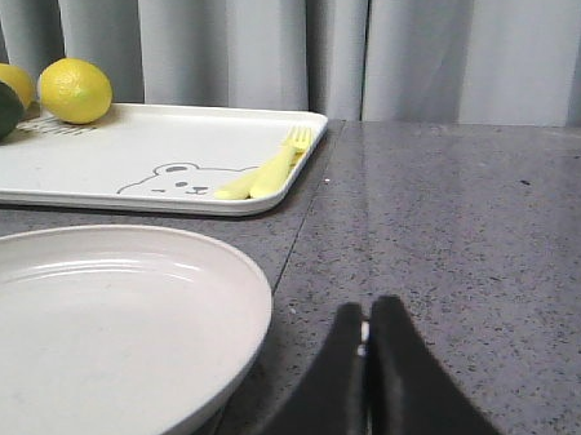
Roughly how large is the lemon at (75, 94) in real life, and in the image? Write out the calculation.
Physical size ≈ 6.5 cm
Edges: (75, 58), (75, 123)
Apparent size = 123 − 58 = 65 px
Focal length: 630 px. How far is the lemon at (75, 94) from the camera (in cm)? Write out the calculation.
Distance from the camera = focal length × physical size ÷ apparent size = 630 × 6.5 ÷ 65 = 63.0 cm
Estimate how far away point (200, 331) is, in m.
0.308
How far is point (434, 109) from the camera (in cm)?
73.1
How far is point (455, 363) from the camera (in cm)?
29.1
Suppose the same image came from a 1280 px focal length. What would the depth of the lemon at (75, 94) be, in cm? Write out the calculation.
Distance from the camera = focal length × physical size ÷ apparent size = 1280 × 6.5 ÷ 65 = 128.0 cm
